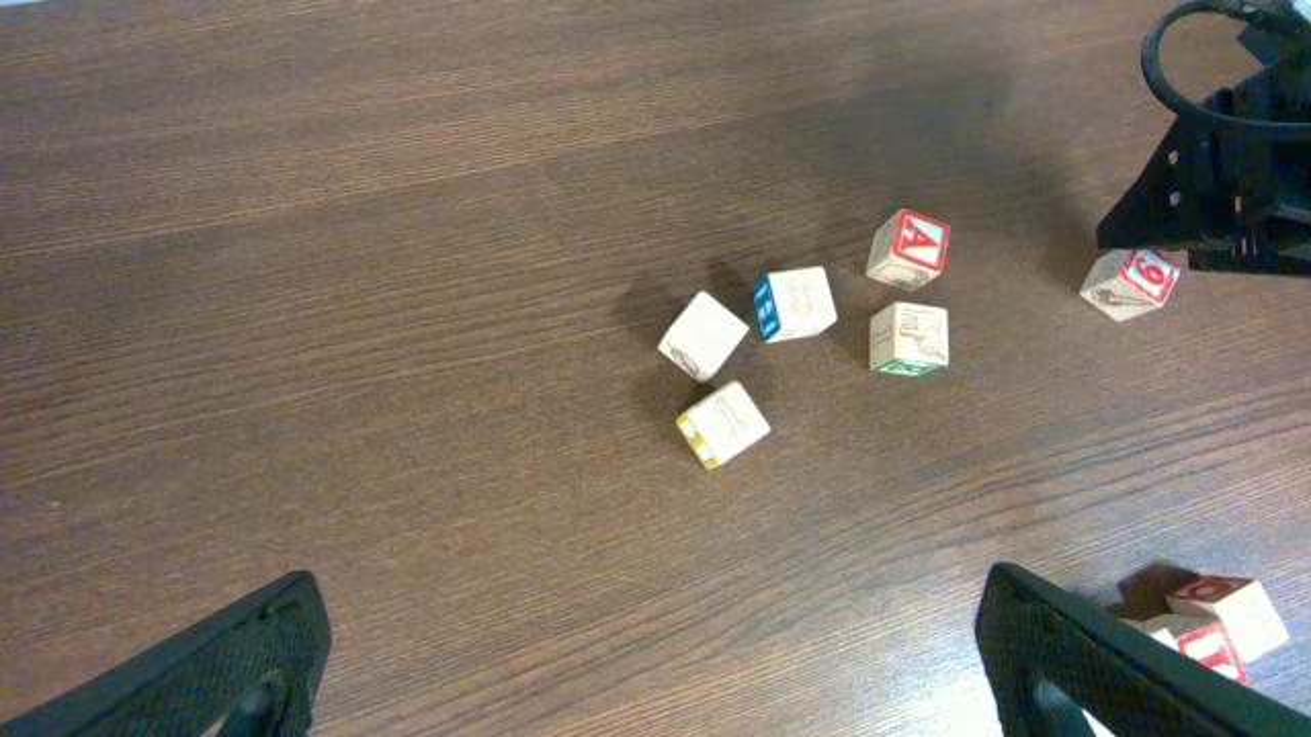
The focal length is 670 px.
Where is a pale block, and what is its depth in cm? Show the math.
Pixel: (722, 426)
Edges: (692, 445), (755, 403)
Size in pixels = √((755 - 692)² + (445 - 403)²) = 76 px
Actual size ≈ 3.6 cm
Distance from the camera = focal length · actual size / size in pixels = 670 · 3.6 / 76 = 31.7 cm
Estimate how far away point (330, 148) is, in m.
0.355
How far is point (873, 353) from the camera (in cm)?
36.2
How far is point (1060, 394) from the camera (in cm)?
37.9
